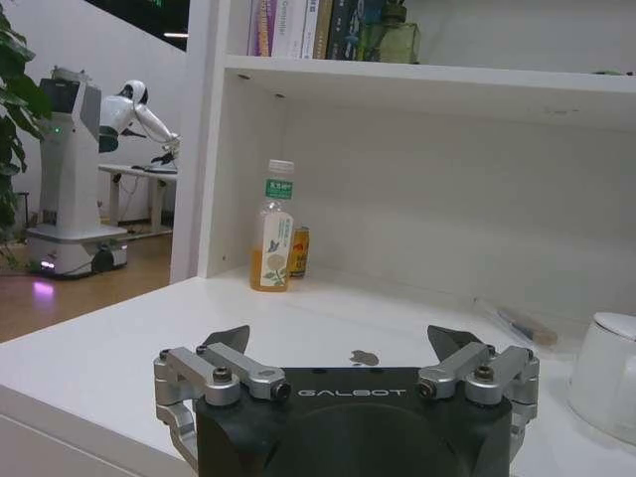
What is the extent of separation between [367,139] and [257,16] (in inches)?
11.28

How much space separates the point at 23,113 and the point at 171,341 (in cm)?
235.7

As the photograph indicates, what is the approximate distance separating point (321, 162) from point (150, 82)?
4514 mm

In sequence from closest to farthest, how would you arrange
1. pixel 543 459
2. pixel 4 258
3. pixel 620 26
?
pixel 543 459, pixel 620 26, pixel 4 258

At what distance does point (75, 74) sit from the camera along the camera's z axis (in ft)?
8.09

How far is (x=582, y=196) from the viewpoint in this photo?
25.84 inches

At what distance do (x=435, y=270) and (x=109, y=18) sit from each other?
4478mm

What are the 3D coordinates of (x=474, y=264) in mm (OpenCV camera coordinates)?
(289, 39, 726)

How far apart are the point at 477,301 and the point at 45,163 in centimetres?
282.5

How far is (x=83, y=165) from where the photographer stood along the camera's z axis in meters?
2.56

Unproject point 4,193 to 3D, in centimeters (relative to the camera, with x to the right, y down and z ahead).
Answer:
(-163.1, -26.2, 200.8)

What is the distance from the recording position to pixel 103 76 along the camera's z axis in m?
3.94

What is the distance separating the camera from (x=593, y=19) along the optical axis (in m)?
0.62

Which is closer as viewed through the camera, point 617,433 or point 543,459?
point 543,459

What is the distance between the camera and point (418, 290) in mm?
740

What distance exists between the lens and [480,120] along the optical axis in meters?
0.69

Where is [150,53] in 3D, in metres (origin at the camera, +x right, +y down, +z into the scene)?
(-1.936, -2.188, 4.446)

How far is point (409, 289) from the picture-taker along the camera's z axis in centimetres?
74.0

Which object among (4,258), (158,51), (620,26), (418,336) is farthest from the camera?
(158,51)

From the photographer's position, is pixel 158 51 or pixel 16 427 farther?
pixel 158 51

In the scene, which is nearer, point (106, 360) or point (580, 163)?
point (106, 360)

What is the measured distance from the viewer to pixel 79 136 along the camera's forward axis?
2.48m

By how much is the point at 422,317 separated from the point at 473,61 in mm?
457
